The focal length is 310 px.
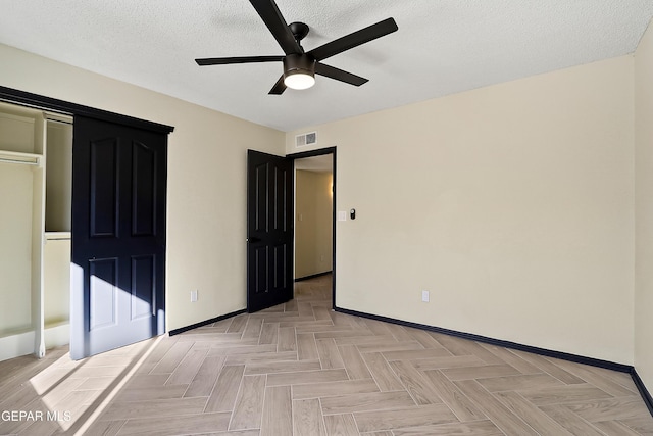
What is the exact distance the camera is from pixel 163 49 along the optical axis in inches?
91.8

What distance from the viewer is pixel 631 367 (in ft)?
7.81

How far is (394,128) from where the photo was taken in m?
3.59

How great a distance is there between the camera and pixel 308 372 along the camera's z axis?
2.43 meters

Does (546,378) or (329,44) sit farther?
(546,378)

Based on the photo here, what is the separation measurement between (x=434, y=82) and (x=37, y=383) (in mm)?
4091

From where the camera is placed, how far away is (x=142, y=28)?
2074 millimetres

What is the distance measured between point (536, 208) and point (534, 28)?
1457 mm

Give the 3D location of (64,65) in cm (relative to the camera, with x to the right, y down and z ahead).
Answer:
(-218, -127, 255)

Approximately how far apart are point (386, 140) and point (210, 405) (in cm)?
309

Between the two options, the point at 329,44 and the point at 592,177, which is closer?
the point at 329,44

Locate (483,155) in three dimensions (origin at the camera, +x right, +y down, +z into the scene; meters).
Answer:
(1.54, -0.61, 3.01)

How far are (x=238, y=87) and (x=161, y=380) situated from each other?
2.63m

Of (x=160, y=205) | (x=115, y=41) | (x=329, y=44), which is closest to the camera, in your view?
(x=329, y=44)

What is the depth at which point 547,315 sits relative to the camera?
8.86 feet

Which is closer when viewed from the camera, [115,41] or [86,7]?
[86,7]

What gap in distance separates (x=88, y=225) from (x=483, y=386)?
137 inches

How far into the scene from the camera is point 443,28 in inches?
81.7

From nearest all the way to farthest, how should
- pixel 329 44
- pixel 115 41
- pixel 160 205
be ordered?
pixel 329 44
pixel 115 41
pixel 160 205

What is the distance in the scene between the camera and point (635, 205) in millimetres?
2342

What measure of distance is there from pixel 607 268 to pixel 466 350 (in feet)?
4.33

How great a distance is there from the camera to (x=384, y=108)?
3623 millimetres

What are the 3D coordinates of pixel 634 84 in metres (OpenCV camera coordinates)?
(2.39, -1.04, 2.38)
